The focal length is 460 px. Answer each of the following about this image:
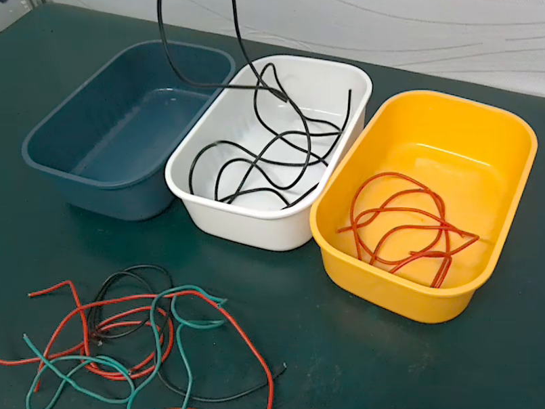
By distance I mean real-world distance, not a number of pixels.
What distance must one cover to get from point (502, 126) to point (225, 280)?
12.71 inches

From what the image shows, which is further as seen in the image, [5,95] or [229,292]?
[5,95]

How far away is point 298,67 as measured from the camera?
1.917ft

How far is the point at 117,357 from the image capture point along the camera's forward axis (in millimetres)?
410

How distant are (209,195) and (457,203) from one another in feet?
0.89

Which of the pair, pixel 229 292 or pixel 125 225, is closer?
pixel 229 292

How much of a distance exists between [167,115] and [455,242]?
1.325 ft

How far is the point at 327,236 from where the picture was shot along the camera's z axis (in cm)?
42.6

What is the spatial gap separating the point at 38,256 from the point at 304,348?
301 millimetres

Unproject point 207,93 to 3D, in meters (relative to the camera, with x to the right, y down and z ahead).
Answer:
(-0.083, -0.137, 0.651)

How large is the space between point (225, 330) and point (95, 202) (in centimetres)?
19.6

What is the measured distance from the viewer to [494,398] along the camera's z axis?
0.34 m

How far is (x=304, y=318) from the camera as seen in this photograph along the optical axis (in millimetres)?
409

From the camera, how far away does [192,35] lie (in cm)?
80.2

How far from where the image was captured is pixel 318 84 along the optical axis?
1.912 ft

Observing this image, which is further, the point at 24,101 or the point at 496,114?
the point at 24,101

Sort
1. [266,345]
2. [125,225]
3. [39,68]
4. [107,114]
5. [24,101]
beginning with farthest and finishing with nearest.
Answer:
[39,68] → [24,101] → [107,114] → [125,225] → [266,345]

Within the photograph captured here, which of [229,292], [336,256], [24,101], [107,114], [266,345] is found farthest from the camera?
[24,101]

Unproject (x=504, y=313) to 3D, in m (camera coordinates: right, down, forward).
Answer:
(0.209, 0.092, 0.384)

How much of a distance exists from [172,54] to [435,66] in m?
0.37

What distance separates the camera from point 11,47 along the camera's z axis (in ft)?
2.71

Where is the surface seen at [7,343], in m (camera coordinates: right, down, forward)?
(-0.239, 0.121, 0.434)

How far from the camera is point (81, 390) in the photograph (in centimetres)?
37.6
